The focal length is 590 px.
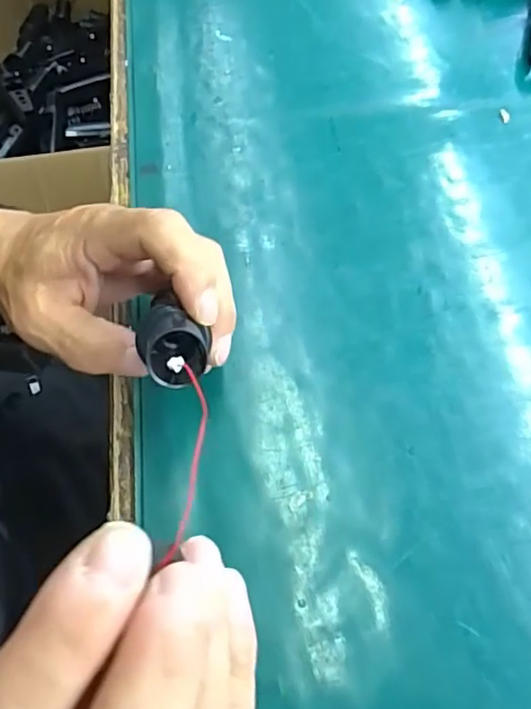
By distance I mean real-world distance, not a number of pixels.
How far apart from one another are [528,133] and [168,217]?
0.988ft

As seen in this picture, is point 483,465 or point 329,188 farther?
point 329,188

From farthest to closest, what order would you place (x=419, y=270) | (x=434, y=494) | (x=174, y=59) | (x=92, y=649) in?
(x=174, y=59)
(x=419, y=270)
(x=434, y=494)
(x=92, y=649)

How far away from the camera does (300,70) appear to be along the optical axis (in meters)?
0.433

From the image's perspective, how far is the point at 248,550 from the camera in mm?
320

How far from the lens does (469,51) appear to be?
1.437 ft

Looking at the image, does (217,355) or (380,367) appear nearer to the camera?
(217,355)

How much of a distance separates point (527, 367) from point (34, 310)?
0.274m

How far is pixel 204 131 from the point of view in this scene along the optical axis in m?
0.407

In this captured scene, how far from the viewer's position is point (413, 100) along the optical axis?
41.7 centimetres

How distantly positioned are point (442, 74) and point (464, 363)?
0.741 ft

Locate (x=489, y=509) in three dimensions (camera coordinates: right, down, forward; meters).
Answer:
(0.118, 0.080, 0.328)

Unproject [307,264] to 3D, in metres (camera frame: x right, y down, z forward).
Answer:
(0.027, -0.058, 0.374)

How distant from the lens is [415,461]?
33.6 centimetres

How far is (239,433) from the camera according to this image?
338mm

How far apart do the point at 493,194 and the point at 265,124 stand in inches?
6.47

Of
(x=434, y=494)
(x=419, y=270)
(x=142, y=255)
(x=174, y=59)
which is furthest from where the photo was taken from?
(x=174, y=59)

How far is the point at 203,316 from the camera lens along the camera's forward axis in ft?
0.812

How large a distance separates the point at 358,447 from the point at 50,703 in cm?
23.0

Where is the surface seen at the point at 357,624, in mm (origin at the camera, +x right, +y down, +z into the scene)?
(44, 130, 309)

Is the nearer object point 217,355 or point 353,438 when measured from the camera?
point 217,355

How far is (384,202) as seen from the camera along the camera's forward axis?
0.389 metres

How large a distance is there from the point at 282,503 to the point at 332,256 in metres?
0.153
